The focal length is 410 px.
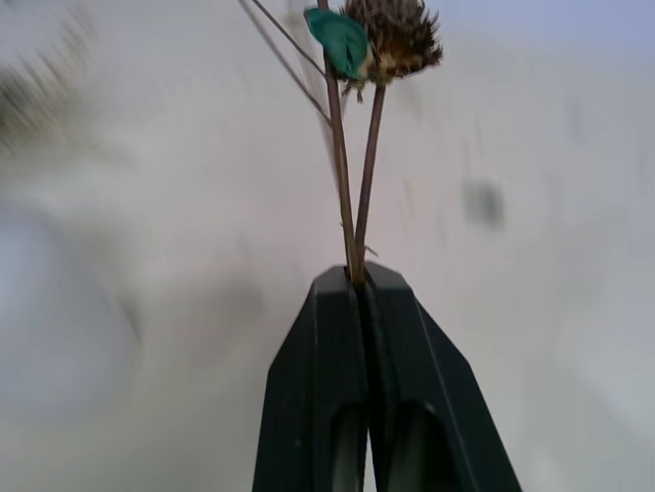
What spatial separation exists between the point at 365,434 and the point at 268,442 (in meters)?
0.01

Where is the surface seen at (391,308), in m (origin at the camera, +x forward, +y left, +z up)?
(0.073, -0.012, -0.011)

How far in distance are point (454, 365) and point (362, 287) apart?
26mm

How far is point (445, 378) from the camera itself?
6.3 centimetres

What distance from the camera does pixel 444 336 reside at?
0.07m

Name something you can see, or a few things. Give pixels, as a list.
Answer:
- pinched stems (365,187)

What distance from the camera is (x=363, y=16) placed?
3.80 inches

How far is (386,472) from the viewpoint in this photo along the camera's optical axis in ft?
0.21

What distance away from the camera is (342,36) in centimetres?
9.6

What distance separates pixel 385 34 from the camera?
9.8 centimetres

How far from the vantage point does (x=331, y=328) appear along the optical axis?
70mm

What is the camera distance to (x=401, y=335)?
6.7 centimetres

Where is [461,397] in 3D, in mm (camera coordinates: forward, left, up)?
(61, -21, -23)
